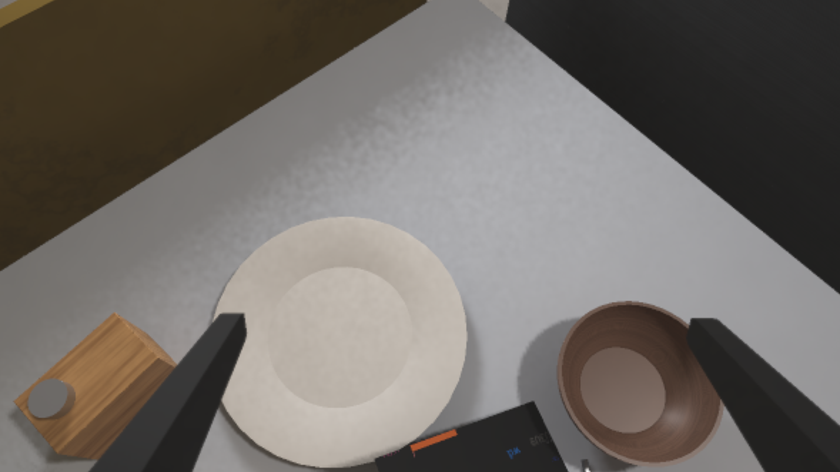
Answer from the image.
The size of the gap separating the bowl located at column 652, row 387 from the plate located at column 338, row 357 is 81 millimetres.
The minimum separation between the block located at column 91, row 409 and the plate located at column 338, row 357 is 25 millimetres.
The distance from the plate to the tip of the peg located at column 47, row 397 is 12 millimetres.
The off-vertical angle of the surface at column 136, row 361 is 90°.
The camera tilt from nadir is 25°.
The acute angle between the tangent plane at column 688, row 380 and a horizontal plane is 52°.
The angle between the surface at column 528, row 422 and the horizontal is 35°.
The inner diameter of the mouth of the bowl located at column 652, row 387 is 128 millimetres.
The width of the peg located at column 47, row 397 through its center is 29 millimetres.
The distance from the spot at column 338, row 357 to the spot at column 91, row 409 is 201 millimetres.
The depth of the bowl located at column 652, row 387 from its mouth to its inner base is 44 millimetres.
